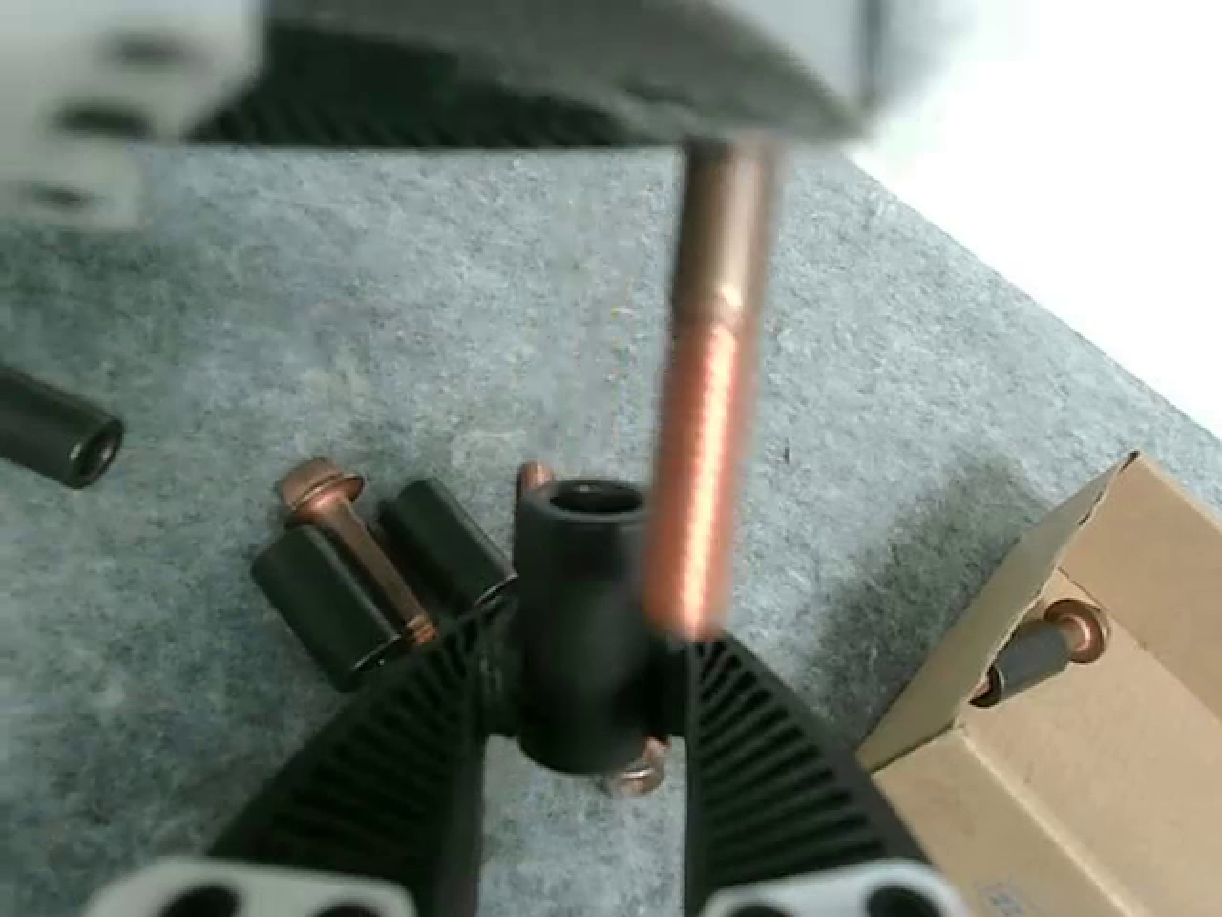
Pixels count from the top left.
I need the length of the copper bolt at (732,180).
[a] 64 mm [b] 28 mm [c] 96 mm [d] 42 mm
d
